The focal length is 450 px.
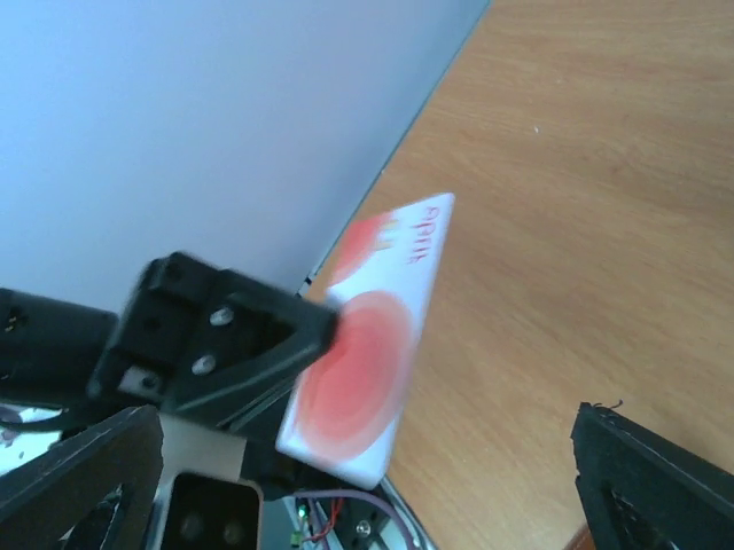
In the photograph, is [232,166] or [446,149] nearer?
[446,149]

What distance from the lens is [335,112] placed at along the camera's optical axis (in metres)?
0.665

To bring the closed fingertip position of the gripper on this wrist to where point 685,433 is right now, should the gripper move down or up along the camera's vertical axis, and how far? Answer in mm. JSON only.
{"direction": "down", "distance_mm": 78}

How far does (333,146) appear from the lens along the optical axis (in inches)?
27.06

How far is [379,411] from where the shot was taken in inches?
4.99

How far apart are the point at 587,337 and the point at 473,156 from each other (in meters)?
0.264

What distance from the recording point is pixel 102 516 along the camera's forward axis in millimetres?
80

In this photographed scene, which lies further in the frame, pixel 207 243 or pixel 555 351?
pixel 207 243

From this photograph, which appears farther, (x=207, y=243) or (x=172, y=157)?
(x=207, y=243)

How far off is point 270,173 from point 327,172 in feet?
0.302

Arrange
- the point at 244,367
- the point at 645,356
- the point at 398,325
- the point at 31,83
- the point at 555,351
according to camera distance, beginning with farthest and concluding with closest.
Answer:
the point at 31,83, the point at 555,351, the point at 645,356, the point at 244,367, the point at 398,325

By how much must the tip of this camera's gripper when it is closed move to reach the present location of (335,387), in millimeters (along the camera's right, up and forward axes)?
(-10, -3, 47)

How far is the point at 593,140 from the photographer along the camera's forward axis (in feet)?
1.439

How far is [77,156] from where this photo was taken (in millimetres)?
531

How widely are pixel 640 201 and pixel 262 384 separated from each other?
36.9cm

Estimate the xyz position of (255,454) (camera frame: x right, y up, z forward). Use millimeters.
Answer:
(-98, -164, 404)

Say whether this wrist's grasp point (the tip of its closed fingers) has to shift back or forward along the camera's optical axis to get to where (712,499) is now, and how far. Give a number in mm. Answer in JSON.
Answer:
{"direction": "back", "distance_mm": 36}

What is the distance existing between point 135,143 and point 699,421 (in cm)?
62.7

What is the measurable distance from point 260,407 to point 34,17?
51.8 centimetres

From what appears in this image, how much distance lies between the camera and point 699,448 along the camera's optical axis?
0.299 m

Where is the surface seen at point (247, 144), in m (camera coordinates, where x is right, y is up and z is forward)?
(-0.161, 0.176, 0.623)

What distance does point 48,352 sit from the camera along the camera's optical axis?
21.2 cm

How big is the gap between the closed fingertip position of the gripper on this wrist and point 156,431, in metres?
0.044

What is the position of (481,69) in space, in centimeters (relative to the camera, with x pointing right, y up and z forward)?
(15.5, 26.7, 59.2)

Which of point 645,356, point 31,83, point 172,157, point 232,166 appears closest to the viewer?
point 645,356

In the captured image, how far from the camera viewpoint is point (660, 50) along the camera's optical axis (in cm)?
42.5

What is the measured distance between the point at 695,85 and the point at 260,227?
1.793 ft
